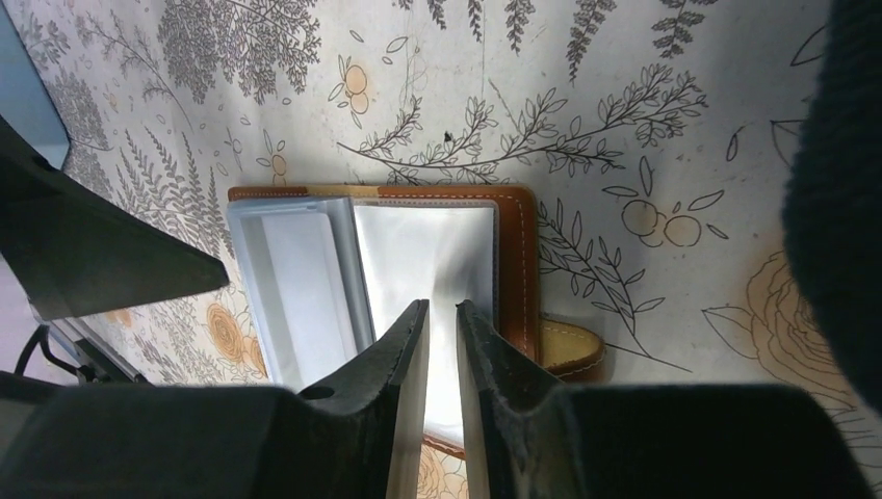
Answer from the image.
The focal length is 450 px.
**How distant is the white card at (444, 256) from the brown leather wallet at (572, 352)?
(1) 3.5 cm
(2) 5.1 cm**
2

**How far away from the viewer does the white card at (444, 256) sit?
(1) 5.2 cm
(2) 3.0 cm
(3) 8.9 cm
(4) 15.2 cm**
4

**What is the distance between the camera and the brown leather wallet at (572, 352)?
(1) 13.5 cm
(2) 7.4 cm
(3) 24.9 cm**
1

